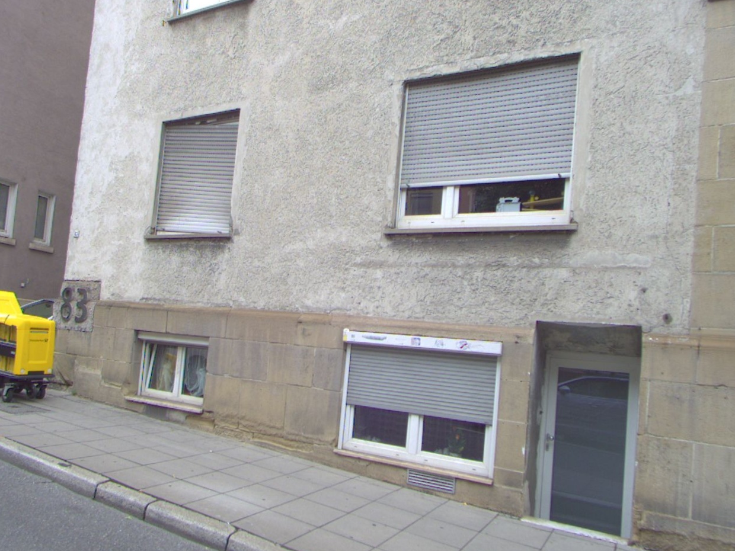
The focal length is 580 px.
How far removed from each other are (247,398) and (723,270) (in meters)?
5.09

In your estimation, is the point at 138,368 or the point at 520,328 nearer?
the point at 520,328

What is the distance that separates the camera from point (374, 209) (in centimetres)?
676

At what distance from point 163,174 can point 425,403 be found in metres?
5.14

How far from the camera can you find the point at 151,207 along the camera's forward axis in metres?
8.51

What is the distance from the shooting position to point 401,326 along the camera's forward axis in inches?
249

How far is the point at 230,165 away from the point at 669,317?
18.2ft

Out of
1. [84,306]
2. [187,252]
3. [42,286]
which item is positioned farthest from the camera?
[42,286]

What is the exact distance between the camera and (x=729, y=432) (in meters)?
4.92

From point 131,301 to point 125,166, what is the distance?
2067 mm

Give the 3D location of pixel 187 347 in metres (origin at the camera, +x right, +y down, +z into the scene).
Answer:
(-2.52, 0.96, 7.91)

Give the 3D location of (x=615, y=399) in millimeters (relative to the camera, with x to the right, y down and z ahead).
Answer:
(2505, 1217, 6100)

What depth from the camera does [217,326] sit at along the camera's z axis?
24.5 ft

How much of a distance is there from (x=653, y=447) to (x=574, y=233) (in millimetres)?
1959

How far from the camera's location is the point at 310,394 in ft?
21.9

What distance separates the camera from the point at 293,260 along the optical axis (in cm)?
716

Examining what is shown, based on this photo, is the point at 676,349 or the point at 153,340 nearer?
the point at 676,349

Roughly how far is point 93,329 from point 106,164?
2510 mm

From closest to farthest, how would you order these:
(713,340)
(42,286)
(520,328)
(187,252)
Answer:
1. (713,340)
2. (520,328)
3. (187,252)
4. (42,286)

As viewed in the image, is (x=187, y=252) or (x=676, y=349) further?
(x=187, y=252)

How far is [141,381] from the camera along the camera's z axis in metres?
8.24

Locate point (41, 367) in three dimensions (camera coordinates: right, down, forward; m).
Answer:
(-4.59, 1.23, 7.81)

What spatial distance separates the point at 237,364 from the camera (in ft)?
23.7
